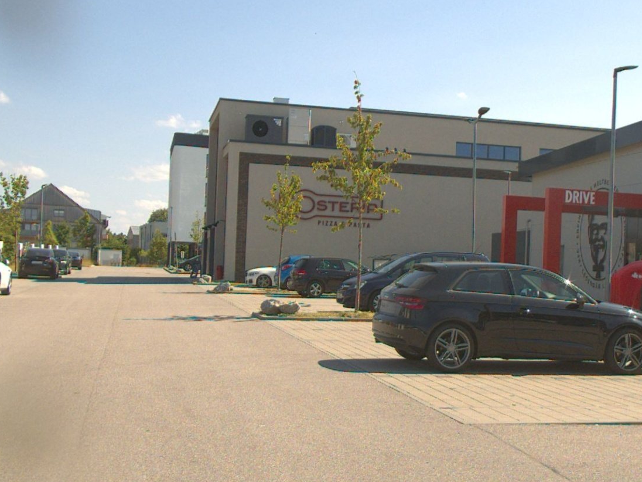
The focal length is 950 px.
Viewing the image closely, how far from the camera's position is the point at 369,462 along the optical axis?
22.6 ft

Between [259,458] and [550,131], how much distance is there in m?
51.4

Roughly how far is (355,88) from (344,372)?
12.6 metres

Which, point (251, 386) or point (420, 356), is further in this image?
point (420, 356)

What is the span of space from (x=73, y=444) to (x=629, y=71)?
18434 millimetres

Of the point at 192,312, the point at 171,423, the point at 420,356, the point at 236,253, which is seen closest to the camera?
the point at 171,423

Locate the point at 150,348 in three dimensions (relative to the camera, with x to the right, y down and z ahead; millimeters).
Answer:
(-2745, 1658, 15392)

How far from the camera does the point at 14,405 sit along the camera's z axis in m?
9.65

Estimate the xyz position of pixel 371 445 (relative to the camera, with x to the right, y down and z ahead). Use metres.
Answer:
(0.39, 1.54, 7.43)

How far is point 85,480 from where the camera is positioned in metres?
6.47

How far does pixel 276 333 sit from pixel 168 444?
10.7m

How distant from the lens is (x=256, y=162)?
1927 inches

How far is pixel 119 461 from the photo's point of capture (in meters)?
7.13

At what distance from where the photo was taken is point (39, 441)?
7746mm

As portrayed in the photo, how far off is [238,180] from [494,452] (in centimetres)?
4218

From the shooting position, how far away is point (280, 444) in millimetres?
7567

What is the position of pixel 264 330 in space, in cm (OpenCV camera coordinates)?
(-113, 172, 1908)

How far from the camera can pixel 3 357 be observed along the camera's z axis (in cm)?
1412

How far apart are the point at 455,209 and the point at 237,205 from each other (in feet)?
38.6

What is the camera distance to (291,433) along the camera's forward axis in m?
7.98

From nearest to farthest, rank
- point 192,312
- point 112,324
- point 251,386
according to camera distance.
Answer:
point 251,386 → point 112,324 → point 192,312

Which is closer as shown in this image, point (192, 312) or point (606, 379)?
point (606, 379)

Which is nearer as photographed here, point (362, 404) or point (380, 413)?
point (380, 413)
